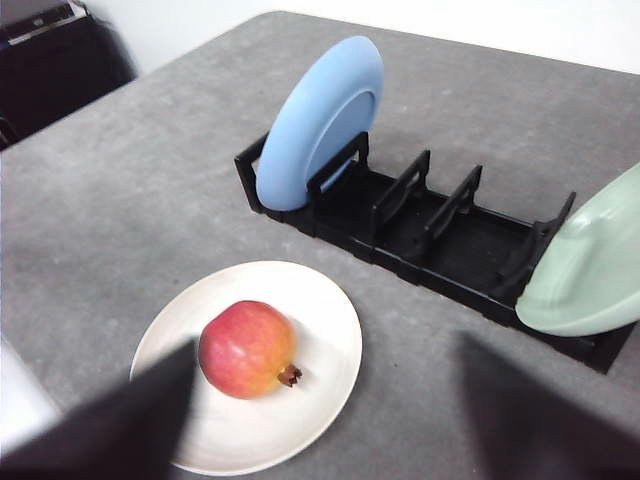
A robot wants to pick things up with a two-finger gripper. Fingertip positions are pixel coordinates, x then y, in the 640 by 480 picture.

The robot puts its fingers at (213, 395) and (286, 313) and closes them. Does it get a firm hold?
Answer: Yes

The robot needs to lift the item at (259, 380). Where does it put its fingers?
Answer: [[199, 378], [296, 324]]

